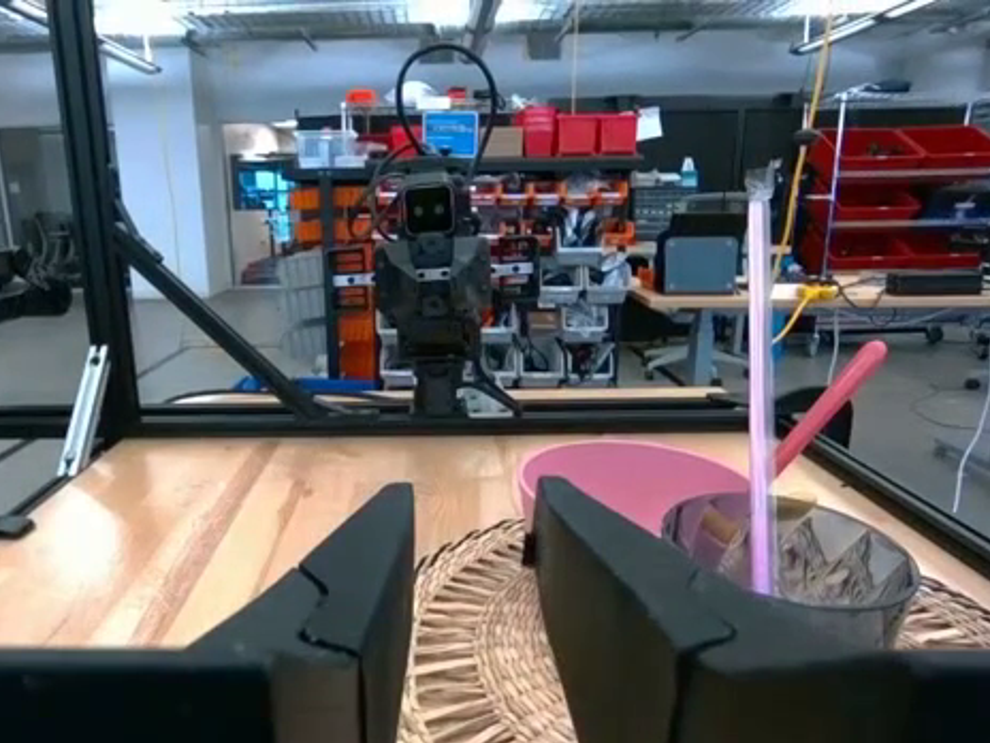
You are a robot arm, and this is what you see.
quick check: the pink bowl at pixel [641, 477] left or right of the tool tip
right
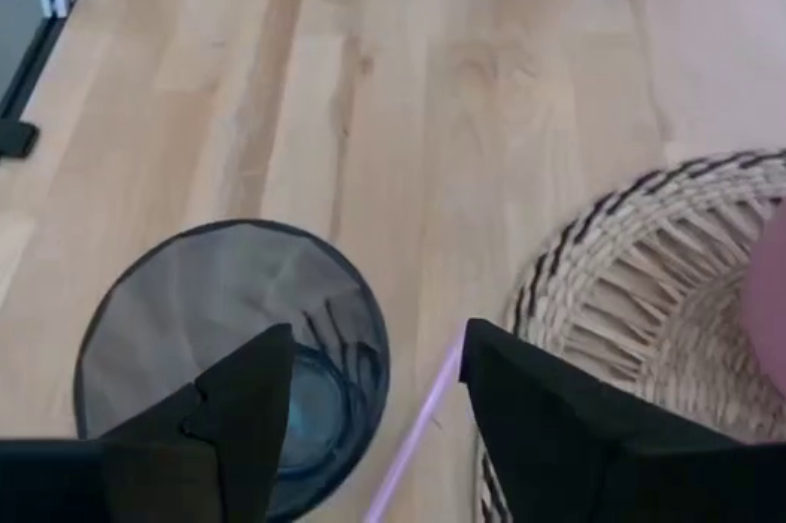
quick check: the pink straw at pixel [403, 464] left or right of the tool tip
right
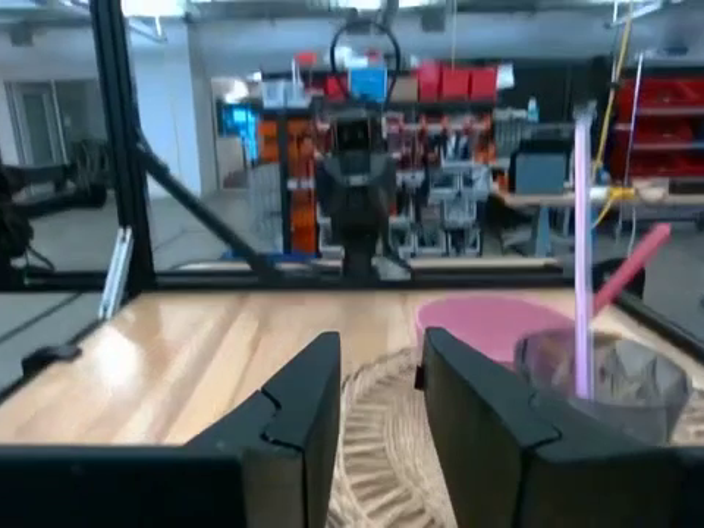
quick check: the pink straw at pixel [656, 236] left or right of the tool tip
right
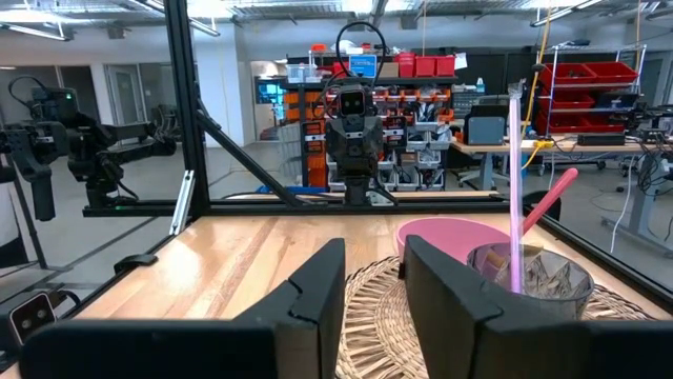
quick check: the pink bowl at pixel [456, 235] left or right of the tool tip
right
